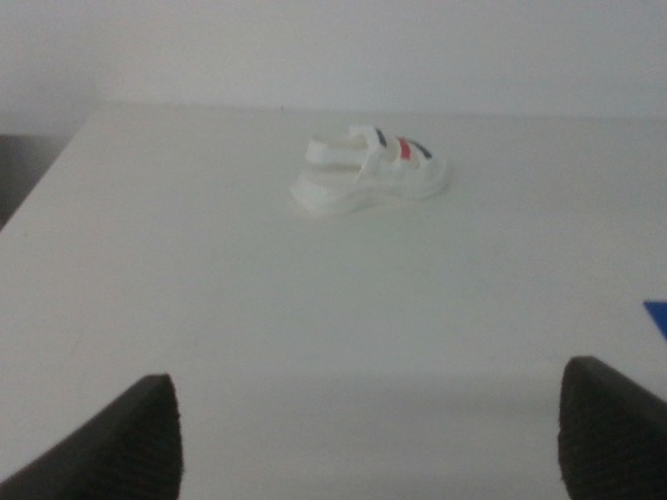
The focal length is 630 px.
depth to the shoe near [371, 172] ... 46.1 centimeters.
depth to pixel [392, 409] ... 29.6 centimeters.
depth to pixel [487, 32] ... 59.1 centimeters.
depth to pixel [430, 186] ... 47.6 centimeters.
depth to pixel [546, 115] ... 62.5 centimeters.
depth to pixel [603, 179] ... 49.4 centimeters.
